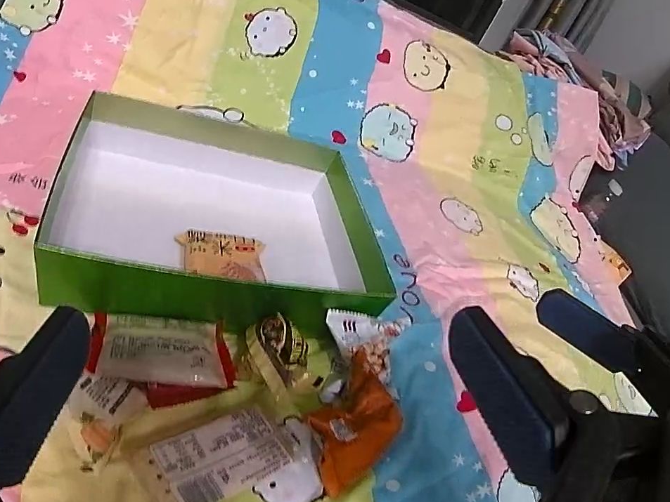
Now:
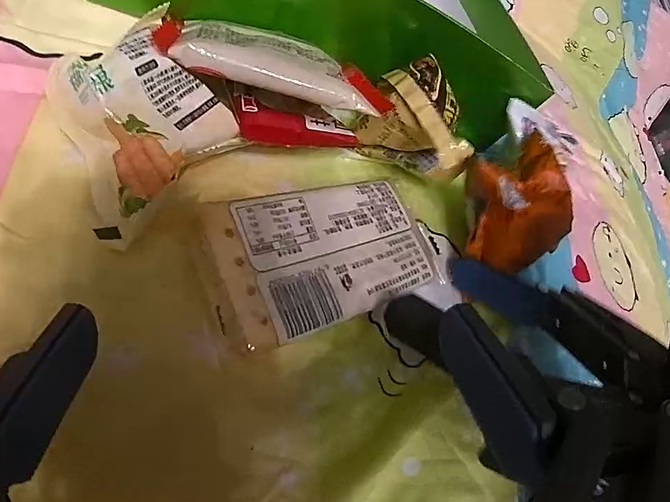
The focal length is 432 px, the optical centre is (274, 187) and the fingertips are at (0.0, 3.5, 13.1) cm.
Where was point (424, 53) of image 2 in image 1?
[274, 312]
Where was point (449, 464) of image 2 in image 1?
out of view
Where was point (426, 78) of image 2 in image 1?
[271, 336]
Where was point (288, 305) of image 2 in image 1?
[189, 496]
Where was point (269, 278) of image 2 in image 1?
[177, 484]
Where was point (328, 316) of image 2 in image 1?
[215, 499]
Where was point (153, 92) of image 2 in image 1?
[93, 394]
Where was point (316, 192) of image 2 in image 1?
[203, 425]
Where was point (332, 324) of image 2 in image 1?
out of view
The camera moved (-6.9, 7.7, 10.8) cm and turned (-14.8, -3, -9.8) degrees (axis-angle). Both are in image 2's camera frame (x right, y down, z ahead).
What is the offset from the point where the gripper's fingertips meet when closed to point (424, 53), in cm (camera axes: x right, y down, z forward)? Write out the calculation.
Same point in image 1: (274, 312)
Lens distortion: too large to triangulate
Depth by eye ~ 20.8 cm
Right of the camera ~ 7.8 cm
Down from the camera ~ -7.0 cm
From the fingertips = (right, down, depth) - fingertips = (7.8, -7.0, 20.8) - (0.0, 3.5, 13.1) = (7.8, -10.5, 7.7) cm
Would closing now pinch that exact spot? no
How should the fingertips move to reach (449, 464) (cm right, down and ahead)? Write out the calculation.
Same point in image 1: out of view, so can't triangulate
Depth by eye ~ 14.2 cm
Right of the camera ~ 7.3 cm
Down from the camera ~ 11.5 cm
From the fingertips = (right, down, depth) - fingertips = (7.3, 11.5, 14.2) - (0.0, 3.5, 13.1) = (7.3, 8.0, 1.1) cm
Would closing now pinch that exact spot? no
